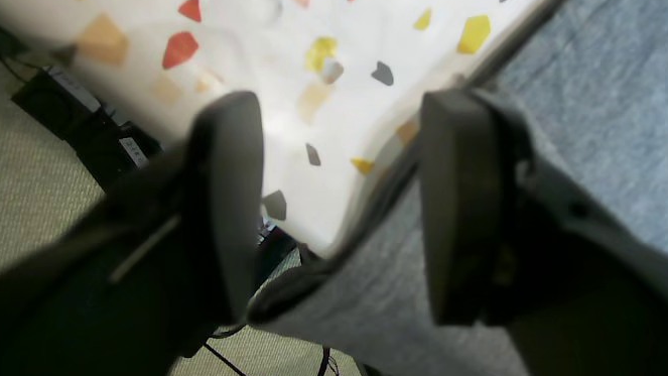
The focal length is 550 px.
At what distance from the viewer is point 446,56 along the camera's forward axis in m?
0.185

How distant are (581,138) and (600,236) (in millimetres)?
158

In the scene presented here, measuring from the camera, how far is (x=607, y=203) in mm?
235

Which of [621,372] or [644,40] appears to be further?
[644,40]

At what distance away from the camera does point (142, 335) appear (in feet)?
0.267

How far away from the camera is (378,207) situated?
19.3 cm

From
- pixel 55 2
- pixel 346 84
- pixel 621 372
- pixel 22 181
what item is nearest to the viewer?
pixel 621 372

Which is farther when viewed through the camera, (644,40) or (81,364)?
(644,40)

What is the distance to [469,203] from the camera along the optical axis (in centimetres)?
8.7

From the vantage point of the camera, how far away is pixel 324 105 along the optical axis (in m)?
0.177

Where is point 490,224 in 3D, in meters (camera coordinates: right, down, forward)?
(0.025, 0.006, 0.086)

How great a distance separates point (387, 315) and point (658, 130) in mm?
140

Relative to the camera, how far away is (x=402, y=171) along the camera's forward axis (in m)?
0.193

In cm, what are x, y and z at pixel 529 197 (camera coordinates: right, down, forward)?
(3.1, 0.1, 8.5)

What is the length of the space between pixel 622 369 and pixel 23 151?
100.2cm

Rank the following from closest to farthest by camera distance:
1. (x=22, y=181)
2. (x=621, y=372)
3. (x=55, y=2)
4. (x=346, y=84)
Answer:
(x=621, y=372)
(x=55, y=2)
(x=346, y=84)
(x=22, y=181)

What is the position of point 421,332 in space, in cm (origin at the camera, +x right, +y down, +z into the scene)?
(3.5, 5.6, 21.8)

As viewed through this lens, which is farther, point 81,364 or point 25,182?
point 25,182

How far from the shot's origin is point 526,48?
19.3 centimetres

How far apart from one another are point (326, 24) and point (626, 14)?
11.8 cm

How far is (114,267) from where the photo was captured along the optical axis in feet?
0.243

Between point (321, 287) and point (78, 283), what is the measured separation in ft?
0.428

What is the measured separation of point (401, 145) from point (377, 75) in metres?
0.027
